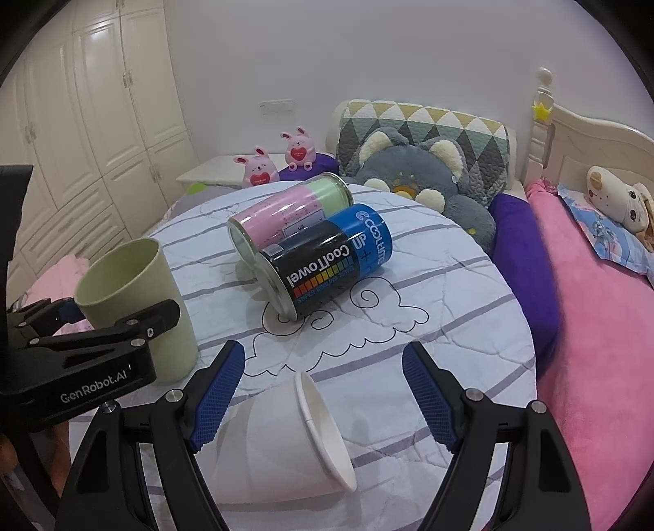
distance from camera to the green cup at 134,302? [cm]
11.6 cm
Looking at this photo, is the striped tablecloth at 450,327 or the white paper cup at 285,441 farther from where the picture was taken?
the striped tablecloth
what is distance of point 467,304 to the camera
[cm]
20.3 cm
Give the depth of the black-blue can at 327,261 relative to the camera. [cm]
18.9 cm
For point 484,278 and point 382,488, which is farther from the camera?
point 484,278
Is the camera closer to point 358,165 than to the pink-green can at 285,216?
no
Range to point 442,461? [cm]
11.6 cm
